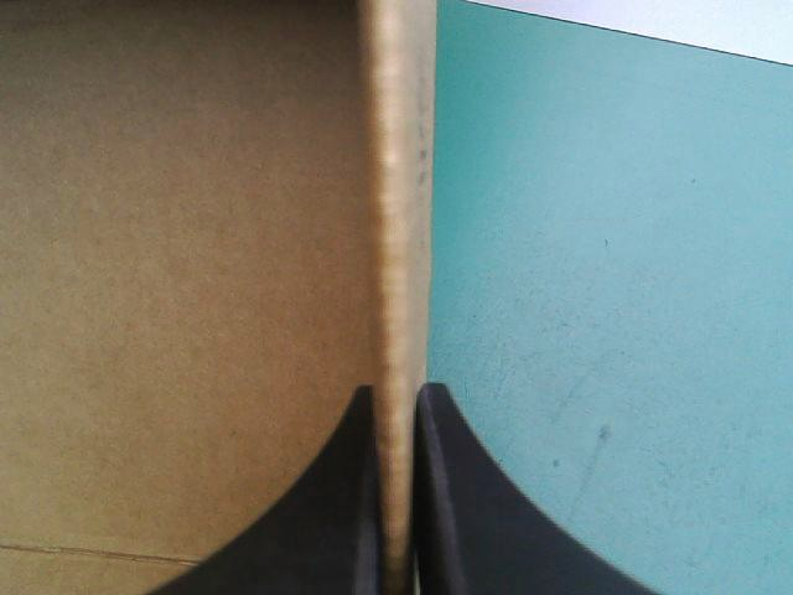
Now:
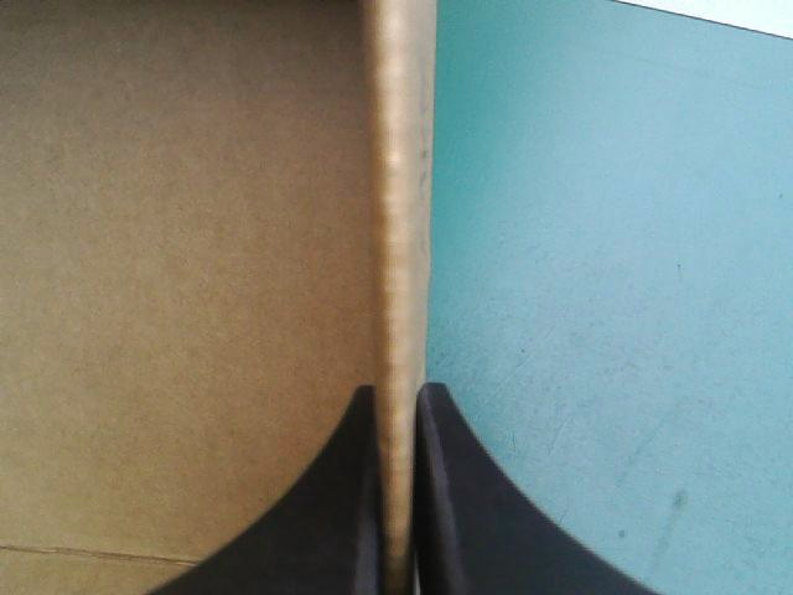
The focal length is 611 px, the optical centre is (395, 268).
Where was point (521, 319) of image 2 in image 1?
[472, 289]
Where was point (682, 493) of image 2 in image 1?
[606, 428]
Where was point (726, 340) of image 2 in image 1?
[645, 301]
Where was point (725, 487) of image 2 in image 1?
[642, 422]
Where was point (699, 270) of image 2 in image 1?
[623, 244]
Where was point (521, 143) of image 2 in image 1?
[473, 142]
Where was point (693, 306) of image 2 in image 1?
[618, 274]
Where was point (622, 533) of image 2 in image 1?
[556, 463]
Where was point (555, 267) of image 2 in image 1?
[502, 245]
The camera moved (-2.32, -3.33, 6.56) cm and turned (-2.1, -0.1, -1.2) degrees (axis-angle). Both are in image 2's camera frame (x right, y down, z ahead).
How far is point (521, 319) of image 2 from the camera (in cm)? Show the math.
Same point in image 1: (472, 289)
Lens distortion: small
With the camera's turn undone = (472, 289) rotated by (2.1, 0.1, 1.2) degrees = (473, 268)
Shift in y = 268 − 319 = -51 px
Pixels from centre = 268 − 268 = 0 px
Depth = (focal length × move down − pixels from centre × move ahead) / shift = (611 × (-3.33) − 0 × 6.56) / (-51) = (-2034.63 − 0) / (-51) = -2034.63 / (-51) = 39.9 cm
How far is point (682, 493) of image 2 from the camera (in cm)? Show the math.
Same point in image 1: (606, 428)
Lens distortion: small
With the camera's turn undone = (606, 428) rotated by (2.1, 0.1, 1.2) degrees = (602, 409)
Shift in y = 409 − 493 = -84 px
Pixels from centre = 409 − 268 = 141 px
Depth = (focal length × move down − pixels from centre × move ahead) / shift = (611 × (-3.33) − 141 × 6.56) / (-84) = (-2034.63 − 924.96) / (-84) = -2959.59 / (-84) = 35.2 cm
